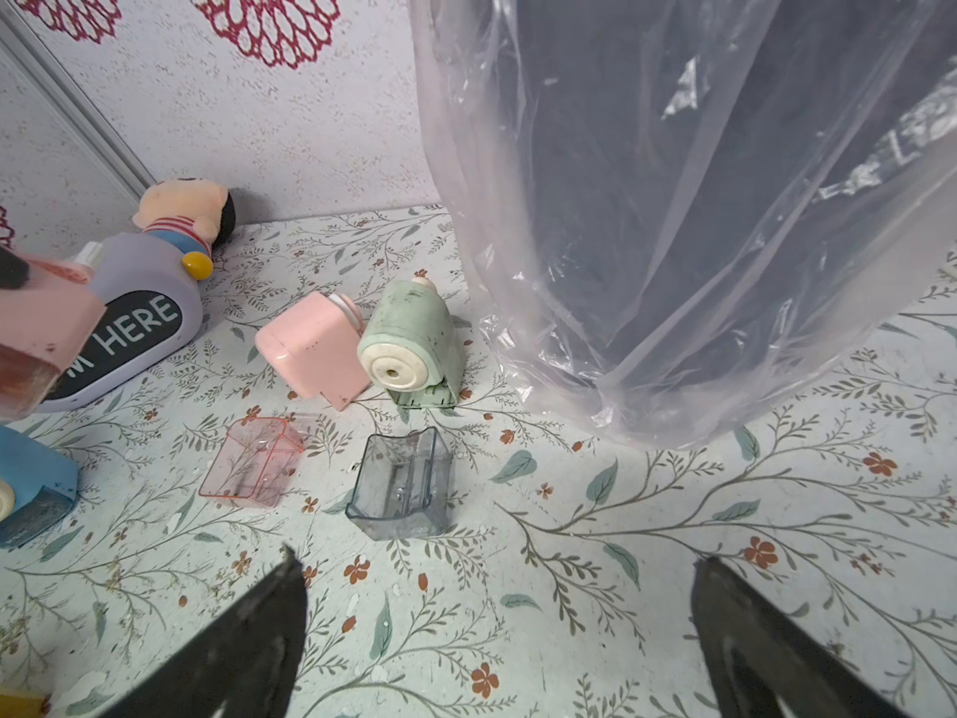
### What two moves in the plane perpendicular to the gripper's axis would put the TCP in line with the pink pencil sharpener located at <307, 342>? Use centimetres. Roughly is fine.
left 15 centimetres, then down 4 centimetres

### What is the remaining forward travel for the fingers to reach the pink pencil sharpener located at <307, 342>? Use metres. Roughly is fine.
around 0.22 metres

